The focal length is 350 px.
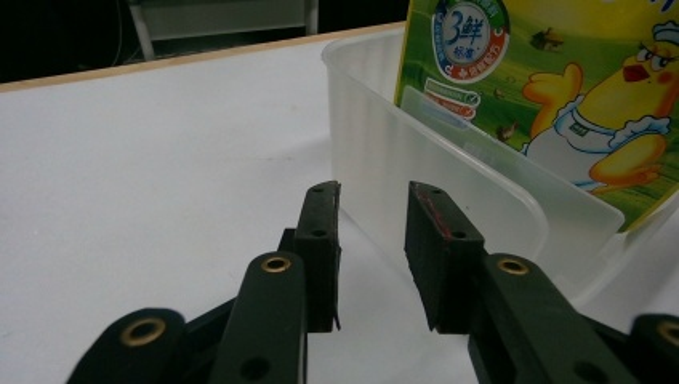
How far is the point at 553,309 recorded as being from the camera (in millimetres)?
58

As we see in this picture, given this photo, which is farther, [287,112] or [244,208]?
[287,112]

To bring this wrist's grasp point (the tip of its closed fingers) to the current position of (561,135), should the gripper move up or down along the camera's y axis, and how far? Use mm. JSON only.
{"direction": "up", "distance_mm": 31}

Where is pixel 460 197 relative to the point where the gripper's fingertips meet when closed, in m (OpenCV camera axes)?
(0.032, -0.004, 0.009)

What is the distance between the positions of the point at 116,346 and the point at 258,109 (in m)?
0.257

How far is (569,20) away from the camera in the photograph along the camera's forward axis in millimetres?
134

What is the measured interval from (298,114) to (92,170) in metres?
0.151

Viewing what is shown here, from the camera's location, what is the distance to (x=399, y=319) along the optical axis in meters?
0.164

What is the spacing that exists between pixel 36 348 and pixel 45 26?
142.7cm

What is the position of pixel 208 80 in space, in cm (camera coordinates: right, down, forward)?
(-11.9, -10.2, 31.8)

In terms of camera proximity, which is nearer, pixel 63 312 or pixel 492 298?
pixel 492 298

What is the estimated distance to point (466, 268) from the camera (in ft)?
0.245

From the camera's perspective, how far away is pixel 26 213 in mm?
190

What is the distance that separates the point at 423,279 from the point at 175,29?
5.479 feet

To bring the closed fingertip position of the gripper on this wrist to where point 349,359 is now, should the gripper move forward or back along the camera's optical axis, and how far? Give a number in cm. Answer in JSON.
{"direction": "forward", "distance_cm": 3.5}

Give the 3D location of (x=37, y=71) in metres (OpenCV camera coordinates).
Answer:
(-1.050, -0.421, 1.203)

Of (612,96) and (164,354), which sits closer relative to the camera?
(164,354)

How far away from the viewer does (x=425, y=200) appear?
93mm

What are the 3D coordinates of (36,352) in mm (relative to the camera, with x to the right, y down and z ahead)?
(-122, 65, 139)

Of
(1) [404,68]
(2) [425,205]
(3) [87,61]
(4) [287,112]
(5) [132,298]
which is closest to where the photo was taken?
(2) [425,205]

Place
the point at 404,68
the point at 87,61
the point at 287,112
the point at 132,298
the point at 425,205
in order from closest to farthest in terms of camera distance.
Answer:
the point at 425,205, the point at 132,298, the point at 404,68, the point at 287,112, the point at 87,61

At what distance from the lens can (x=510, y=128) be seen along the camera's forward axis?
164 millimetres

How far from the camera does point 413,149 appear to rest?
13.3 centimetres

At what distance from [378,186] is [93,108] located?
0.241 meters

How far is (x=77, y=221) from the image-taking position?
0.618 feet

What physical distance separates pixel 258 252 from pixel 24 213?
132 millimetres

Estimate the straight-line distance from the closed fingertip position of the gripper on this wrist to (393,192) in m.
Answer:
0.055
